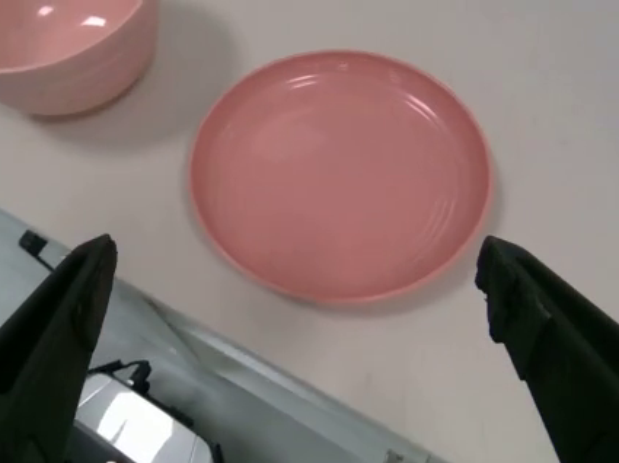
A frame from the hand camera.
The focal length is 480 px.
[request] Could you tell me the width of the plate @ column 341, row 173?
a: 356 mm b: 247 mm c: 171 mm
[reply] c
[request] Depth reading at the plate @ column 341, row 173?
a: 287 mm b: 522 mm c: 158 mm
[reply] a
